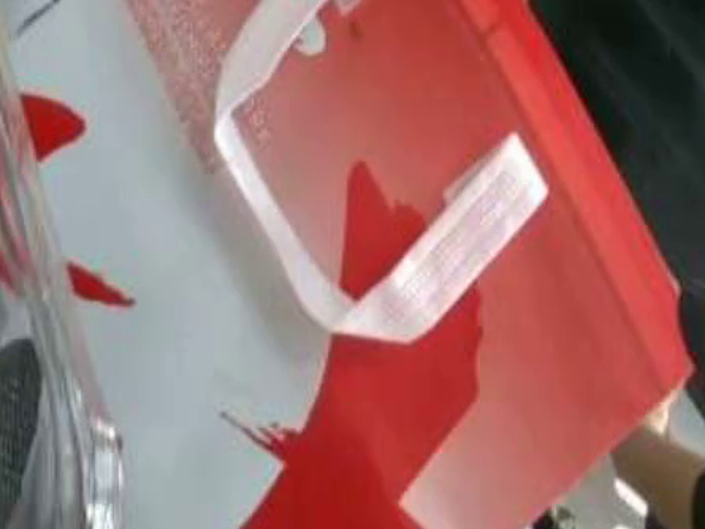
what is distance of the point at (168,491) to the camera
332 mm
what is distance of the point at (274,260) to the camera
328 mm
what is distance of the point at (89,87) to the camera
363 mm
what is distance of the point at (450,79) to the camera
336 mm
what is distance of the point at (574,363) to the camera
340 mm
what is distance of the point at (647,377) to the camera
342 mm
